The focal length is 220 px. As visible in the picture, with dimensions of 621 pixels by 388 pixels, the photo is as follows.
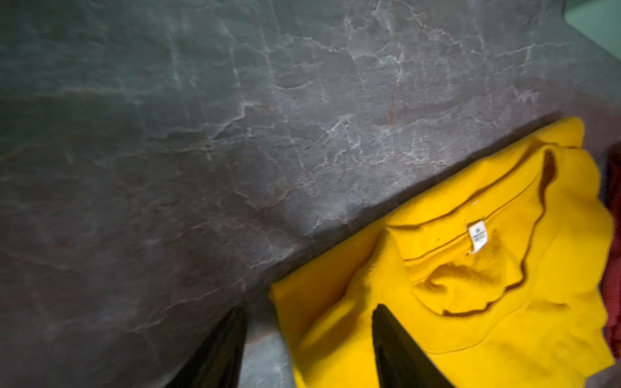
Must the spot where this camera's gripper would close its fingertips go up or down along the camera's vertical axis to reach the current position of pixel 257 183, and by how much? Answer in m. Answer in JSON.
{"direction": "up", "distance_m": 0.054}

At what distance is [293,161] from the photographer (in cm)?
10.1

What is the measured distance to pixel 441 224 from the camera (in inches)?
4.99

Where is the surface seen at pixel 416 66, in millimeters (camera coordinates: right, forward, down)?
(61, 123, -67)

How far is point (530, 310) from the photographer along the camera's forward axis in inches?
6.72

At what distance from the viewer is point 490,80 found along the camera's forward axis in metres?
0.147

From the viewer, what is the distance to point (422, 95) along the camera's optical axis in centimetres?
12.6

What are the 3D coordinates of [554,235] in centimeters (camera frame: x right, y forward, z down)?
(19.2, 16.9, 3.2)

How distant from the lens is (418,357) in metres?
0.065

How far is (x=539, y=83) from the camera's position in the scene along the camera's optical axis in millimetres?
169

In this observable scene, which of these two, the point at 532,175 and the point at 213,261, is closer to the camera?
the point at 213,261

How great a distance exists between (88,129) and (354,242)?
0.367ft

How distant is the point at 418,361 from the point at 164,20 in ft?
0.444

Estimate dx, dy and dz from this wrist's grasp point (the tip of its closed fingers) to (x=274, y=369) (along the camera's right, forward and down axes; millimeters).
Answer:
(-17, 11, 31)

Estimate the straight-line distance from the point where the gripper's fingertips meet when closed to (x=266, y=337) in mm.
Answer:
26

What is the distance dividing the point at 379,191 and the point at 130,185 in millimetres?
112

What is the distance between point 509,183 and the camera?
14.6 cm

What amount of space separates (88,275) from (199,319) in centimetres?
4.2

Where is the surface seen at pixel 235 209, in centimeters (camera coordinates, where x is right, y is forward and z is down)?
(-3.1, 9.3, 0.7)

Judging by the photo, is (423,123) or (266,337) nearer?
(266,337)

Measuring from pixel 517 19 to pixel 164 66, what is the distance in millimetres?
224

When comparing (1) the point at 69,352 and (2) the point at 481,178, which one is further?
(2) the point at 481,178

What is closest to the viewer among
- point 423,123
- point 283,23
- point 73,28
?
point 73,28

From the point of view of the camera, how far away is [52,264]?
73 mm

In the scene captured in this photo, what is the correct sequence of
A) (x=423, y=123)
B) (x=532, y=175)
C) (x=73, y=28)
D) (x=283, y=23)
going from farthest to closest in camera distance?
(x=532, y=175), (x=423, y=123), (x=283, y=23), (x=73, y=28)

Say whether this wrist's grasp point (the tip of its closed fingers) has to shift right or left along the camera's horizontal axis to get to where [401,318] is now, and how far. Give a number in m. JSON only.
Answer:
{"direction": "right", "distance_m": 0.047}

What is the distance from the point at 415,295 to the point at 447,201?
0.055m
